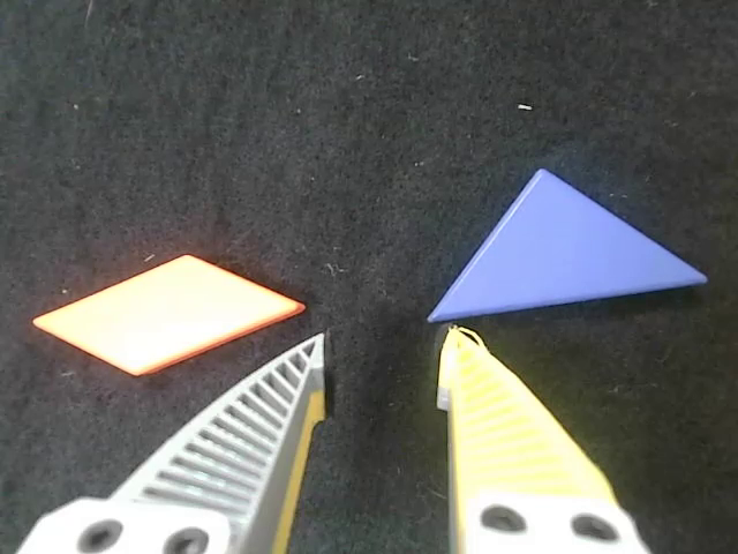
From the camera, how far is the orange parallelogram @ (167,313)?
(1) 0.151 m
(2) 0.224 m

1

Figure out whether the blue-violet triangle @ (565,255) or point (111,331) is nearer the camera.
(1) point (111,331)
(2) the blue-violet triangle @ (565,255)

2

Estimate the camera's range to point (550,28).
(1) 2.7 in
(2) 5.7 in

2

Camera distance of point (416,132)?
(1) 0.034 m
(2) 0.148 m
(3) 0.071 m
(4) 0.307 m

2

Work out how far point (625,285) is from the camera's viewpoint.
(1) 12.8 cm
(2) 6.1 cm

1

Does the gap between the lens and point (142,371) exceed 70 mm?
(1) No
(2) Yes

2

